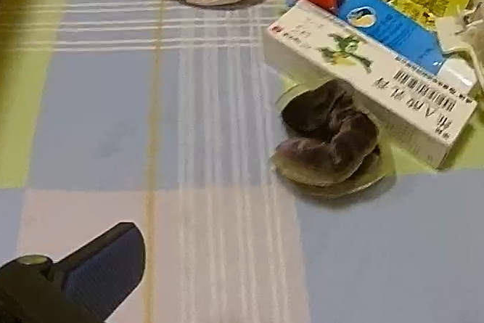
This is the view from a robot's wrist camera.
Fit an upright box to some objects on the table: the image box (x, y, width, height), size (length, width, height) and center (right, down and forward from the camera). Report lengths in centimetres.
- dark brown scrunchie: [273, 80, 106, 107], [5.0, 4.7, 3.8], [4.2, -0.7, 27.3] cm

